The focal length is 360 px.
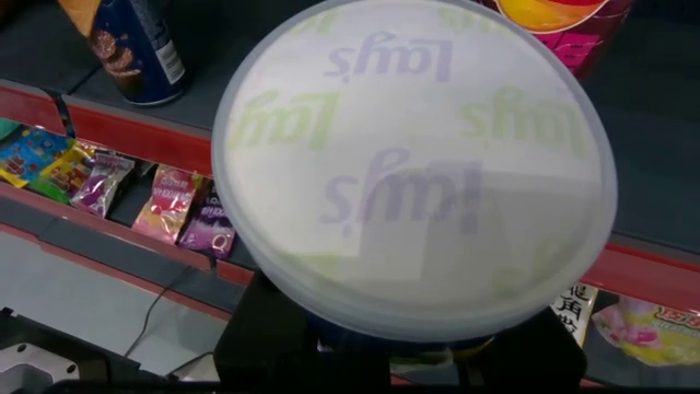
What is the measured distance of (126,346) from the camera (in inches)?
44.89

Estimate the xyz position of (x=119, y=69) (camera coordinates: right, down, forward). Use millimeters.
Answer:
(-195, -111, 307)

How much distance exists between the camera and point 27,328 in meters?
0.374

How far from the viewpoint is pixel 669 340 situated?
1.713 feet

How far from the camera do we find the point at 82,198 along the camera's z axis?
0.789 m

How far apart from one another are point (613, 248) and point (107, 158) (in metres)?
0.948

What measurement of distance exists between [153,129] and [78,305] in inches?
47.21

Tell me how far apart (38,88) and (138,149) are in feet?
0.475

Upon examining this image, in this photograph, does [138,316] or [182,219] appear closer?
[182,219]

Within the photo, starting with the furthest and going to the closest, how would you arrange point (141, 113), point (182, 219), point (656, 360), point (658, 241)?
1. point (182, 219)
2. point (656, 360)
3. point (141, 113)
4. point (658, 241)

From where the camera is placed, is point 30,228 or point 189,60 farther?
point 30,228

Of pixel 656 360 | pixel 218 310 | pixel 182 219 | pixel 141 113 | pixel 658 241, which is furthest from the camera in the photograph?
pixel 218 310

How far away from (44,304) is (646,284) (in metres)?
1.584

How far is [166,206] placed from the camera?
29.62 inches

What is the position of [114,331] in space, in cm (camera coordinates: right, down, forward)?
(-75.2, 42.8, 116.0)

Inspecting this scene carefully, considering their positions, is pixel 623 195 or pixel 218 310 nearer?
pixel 623 195

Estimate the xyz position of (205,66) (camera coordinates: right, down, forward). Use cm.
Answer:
(-15.0, -14.0, 37.9)

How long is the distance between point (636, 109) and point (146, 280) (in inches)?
49.61

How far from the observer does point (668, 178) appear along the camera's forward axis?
0.896 ft

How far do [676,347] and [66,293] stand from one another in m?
1.596

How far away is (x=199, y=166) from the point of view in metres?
0.332

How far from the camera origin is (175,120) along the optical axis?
338mm

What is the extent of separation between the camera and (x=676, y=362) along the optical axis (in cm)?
55.2
